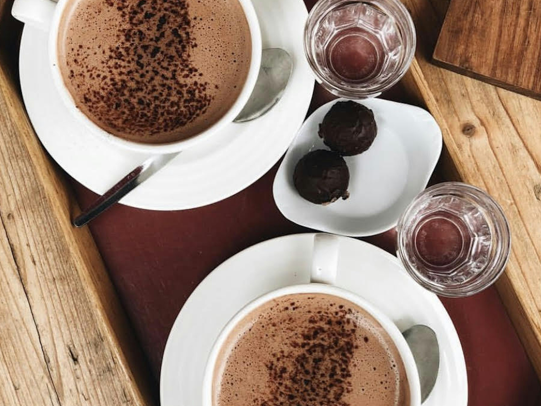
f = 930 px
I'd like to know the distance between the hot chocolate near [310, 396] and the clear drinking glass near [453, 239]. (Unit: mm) 118mm
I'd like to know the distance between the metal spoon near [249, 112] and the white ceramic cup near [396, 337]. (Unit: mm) 136mm
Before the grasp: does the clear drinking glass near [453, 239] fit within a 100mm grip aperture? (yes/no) yes
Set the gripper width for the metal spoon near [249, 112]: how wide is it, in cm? 3cm
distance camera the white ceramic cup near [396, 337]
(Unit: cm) 45cm
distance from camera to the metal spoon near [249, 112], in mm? 486mm
